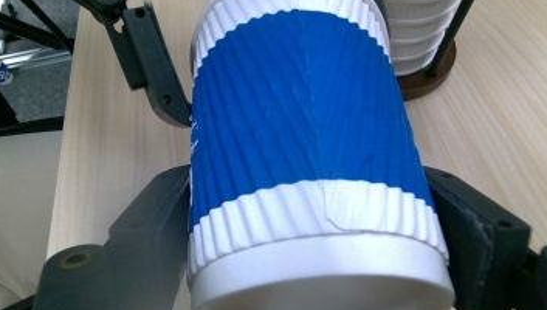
Q1. For this image, determine the depth of the cup near x=299, y=112.
A1. roughly 7.2 centimeters

Q2. how far away is the surface at x=412, y=56 from the camera in this shot
A2. roughly 24.0 centimeters

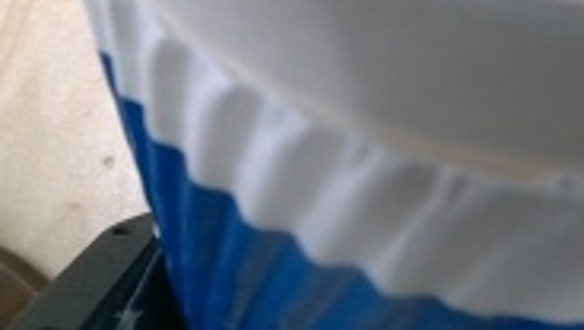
Q3. For this image, determine the depth of the surface at x=42, y=65.
A3. roughly 19.6 centimeters

Q4. how far away is the surface at x=99, y=271 from the camera in this shot
A4. roughly 8.3 centimeters

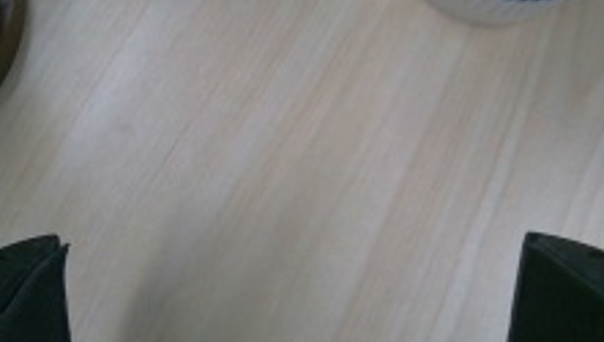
Q5. For this image, determine the depth of the surface at x=567, y=217.
A5. roughly 17.2 centimeters

Q6. how far away is the surface at x=312, y=285 from the camera in this shot
A6. roughly 15.0 centimeters

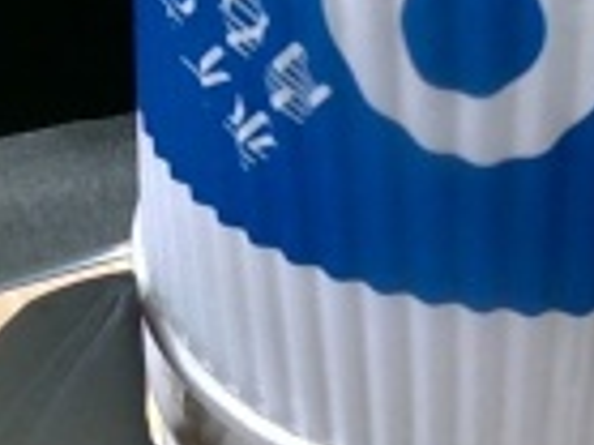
Q7. For this image, determine the depth of the surface at x=108, y=79.
A7. roughly 148.0 centimeters

Q8. how far away is the surface at x=32, y=190 from the camera in this shot
A8. roughly 153.9 centimeters

